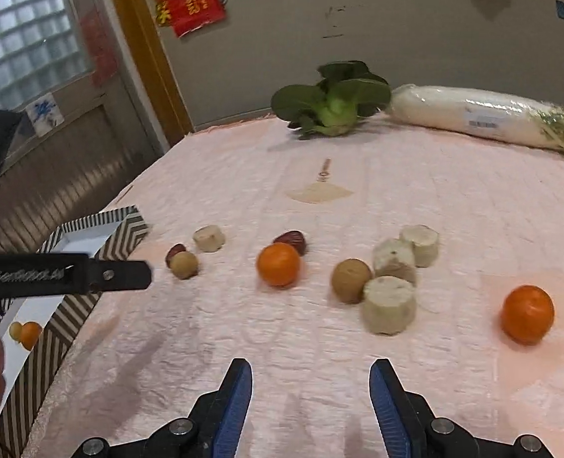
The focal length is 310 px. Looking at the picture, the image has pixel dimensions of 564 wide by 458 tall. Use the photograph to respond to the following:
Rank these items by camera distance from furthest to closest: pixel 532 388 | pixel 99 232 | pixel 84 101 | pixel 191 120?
pixel 191 120 > pixel 84 101 > pixel 99 232 > pixel 532 388

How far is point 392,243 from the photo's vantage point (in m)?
0.194

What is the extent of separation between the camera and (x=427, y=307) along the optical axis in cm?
17.4

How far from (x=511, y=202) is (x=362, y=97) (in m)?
0.260

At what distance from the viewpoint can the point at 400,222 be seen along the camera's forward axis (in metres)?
0.250

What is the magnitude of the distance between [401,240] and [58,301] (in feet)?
1.301

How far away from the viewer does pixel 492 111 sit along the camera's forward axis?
314mm

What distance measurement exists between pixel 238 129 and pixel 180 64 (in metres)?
0.373

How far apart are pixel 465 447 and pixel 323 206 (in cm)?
25.9

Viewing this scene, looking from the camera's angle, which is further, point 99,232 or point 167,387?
point 99,232

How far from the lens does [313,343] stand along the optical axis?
0.177 metres

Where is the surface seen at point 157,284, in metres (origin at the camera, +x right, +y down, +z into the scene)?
(-0.118, 0.048, 0.270)

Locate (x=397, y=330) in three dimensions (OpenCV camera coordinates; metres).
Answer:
(0.068, 0.058, 0.164)

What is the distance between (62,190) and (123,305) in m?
0.482

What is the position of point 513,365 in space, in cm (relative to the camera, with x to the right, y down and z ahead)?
(13.0, 7.0, 12.2)

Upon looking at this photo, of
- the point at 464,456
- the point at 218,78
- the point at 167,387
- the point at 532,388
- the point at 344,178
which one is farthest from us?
the point at 218,78

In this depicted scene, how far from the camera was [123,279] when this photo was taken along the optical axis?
0.160 metres

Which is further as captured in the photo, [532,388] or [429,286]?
[429,286]

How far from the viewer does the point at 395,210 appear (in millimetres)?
264

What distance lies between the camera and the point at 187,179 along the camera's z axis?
1.554ft

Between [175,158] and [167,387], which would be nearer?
[167,387]

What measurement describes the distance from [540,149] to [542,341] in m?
0.320

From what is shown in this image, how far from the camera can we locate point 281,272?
0.213m
